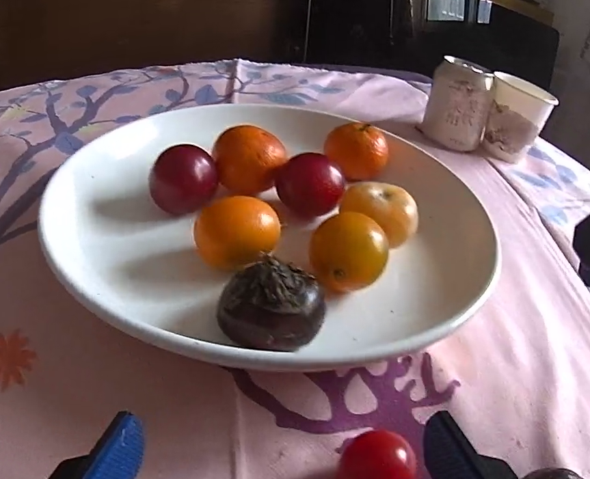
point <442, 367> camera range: 7 inches
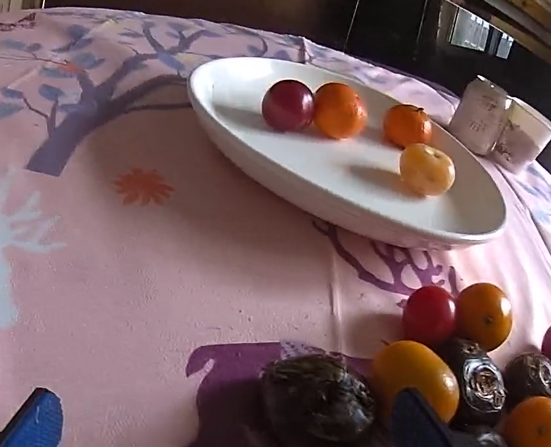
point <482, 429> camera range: 5 inches
